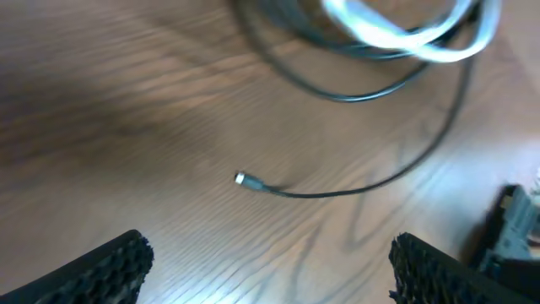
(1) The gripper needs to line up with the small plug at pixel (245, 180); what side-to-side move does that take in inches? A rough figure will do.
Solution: left by 1
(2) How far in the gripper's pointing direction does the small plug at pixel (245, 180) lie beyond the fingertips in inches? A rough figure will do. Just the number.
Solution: 7
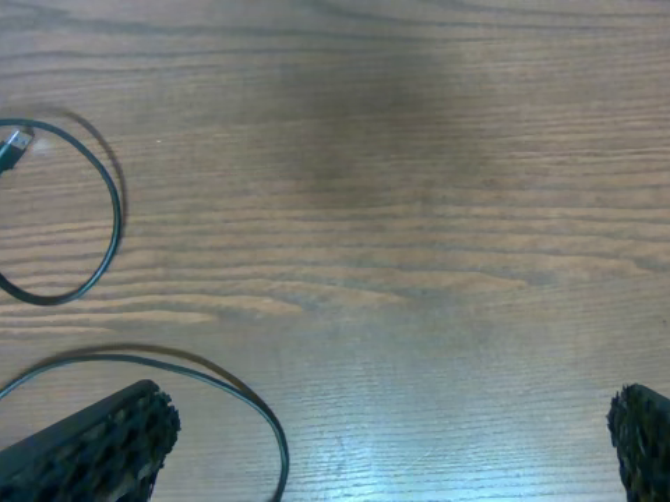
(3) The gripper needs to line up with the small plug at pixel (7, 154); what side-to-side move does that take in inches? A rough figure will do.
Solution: left by 11
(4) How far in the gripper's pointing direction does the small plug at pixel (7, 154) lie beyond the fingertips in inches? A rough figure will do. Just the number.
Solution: 10
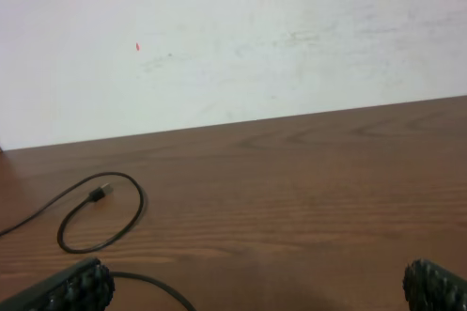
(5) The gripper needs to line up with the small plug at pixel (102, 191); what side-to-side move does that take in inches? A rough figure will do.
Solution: left by 9
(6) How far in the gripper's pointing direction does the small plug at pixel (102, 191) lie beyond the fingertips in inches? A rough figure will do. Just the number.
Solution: 12
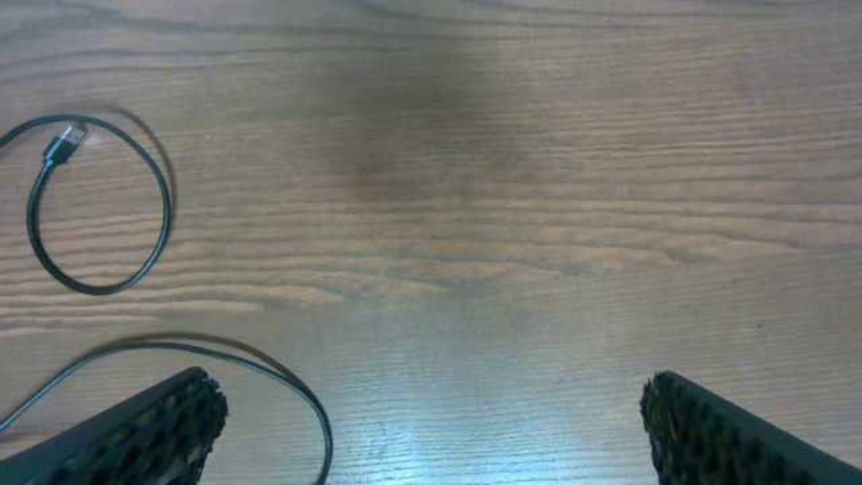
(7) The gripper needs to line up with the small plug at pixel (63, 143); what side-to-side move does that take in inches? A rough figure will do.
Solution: left by 11
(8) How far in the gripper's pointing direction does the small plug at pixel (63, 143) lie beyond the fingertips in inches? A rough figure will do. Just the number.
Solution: 10
